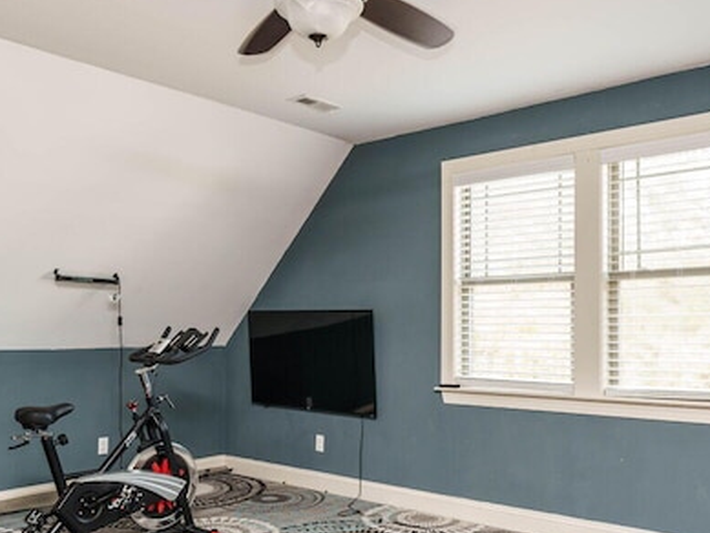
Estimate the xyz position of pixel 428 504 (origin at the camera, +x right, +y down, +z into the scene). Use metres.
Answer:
(0.48, 1.55, 4.58)

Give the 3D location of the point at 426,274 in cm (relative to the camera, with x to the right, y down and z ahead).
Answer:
(47, 6, 477)

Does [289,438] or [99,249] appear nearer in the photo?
[99,249]

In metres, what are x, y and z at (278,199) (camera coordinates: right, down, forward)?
(-0.55, -0.47, 5.24)

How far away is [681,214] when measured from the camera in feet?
12.3

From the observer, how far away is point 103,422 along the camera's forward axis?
5291 mm

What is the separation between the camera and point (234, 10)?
3032 millimetres

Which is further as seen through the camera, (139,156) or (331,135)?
(331,135)

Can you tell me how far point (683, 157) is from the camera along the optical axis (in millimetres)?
3784

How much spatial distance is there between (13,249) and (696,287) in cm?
379

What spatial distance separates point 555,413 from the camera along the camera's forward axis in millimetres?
4105

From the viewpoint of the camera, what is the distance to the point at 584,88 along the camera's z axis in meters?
4.06

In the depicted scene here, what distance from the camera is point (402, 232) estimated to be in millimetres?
4942

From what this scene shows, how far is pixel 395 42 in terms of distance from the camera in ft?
11.0

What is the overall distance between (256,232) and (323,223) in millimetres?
507

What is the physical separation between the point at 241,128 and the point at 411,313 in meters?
1.62

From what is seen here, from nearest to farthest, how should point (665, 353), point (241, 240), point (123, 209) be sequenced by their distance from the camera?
point (665, 353), point (123, 209), point (241, 240)

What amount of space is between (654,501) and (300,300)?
9.50ft

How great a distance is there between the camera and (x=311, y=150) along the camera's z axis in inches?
199

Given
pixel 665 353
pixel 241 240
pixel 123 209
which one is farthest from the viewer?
pixel 241 240

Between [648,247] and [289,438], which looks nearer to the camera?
[648,247]

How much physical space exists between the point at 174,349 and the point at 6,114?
59.8 inches

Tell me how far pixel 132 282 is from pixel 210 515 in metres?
1.71
